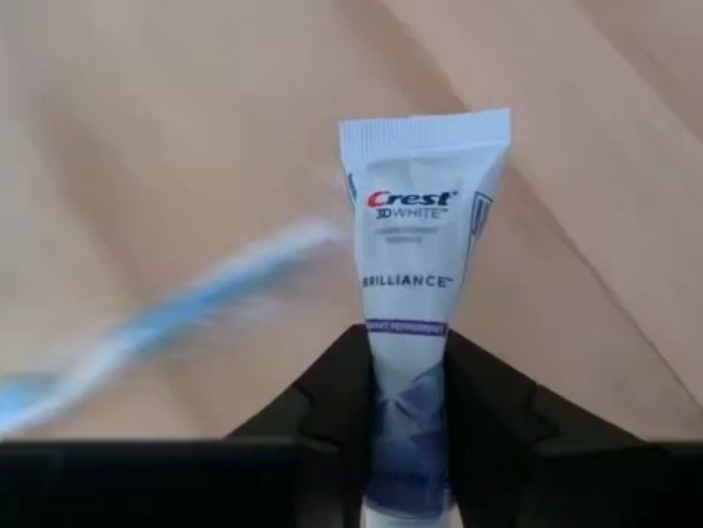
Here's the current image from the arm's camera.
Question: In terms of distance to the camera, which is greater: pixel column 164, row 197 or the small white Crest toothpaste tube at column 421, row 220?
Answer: Pixel column 164, row 197

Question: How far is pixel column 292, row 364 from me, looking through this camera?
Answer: About 15.8 cm

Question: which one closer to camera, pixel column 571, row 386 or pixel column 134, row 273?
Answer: Pixel column 571, row 386

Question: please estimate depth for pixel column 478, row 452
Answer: About 7.3 cm

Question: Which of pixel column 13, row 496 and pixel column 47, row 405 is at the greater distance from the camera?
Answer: Pixel column 47, row 405

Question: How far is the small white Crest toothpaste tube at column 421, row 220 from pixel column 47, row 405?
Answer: About 15.8 cm

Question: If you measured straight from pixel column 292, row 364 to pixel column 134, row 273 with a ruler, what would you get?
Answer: About 7.1 cm

